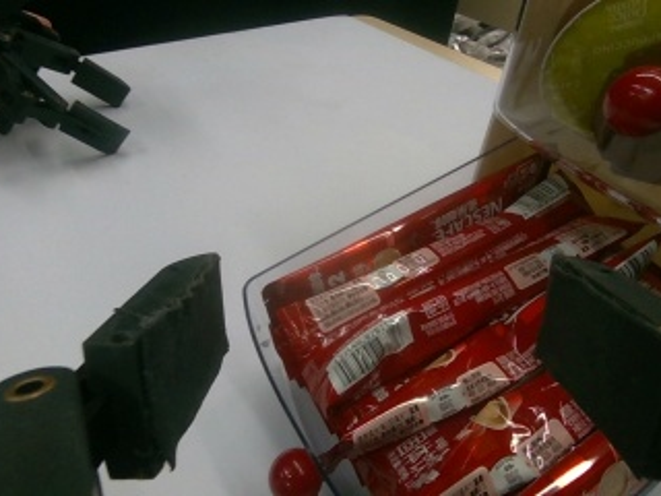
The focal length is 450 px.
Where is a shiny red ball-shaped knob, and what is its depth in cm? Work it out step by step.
Location: (643, 102)
Edge pixels: (643, 67), (643, 135)
Size in the image = 135 - 67 = 68 px
True size: about 1.7 cm
Distance = focal length * true size / size in the image = 450 * 1.7 / 68 = 11.2 cm
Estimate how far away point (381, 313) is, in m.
0.17
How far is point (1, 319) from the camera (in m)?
0.22
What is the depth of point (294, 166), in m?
0.33
